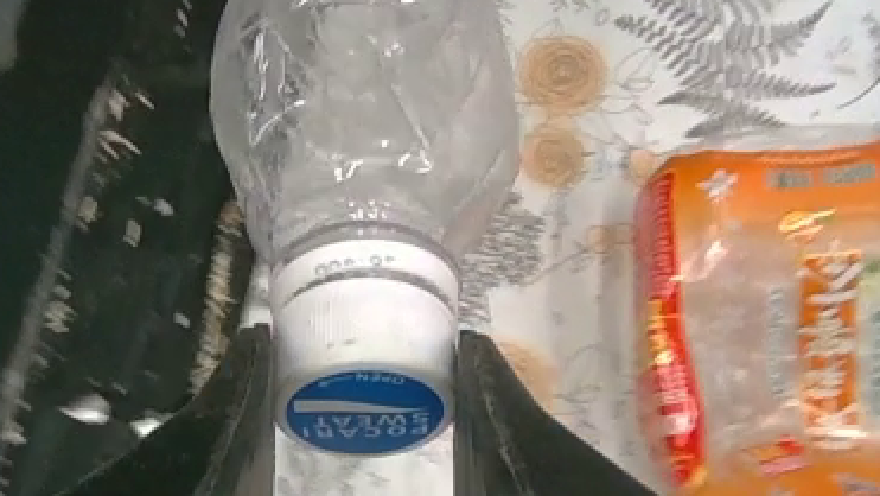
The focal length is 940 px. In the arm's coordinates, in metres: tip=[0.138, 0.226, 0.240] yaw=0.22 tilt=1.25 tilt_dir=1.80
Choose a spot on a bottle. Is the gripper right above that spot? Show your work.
Bottle: pixel (364, 72)
Spot straight below the gripper: (374, 355)
Gap right in the image: about -0.002 m
Gap up in the image: about 0.052 m
Image right, in the arm's axes = (cos(yaw), sin(yaw)) = (cos(0.22), sin(0.22)) = (0.976, 0.218)
Image up, in the arm's axes = (-sin(yaw), cos(yaw)) = (-0.218, 0.976)
Move = gap right * image right + gap up * image up = -0.002 * (0.976, 0.218) + 0.052 * (-0.218, 0.976) = (-0.013, 0.050) m
Goal = tip + move = (0.138, 0.226) + (-0.013, 0.050) = (0.125, 0.276) m
Length of the move = sqrt((-0.013)^2 + 0.050^2) = 0.052 m
Lined up (within 0.02 m)? 0.052 >= 0.02, so no
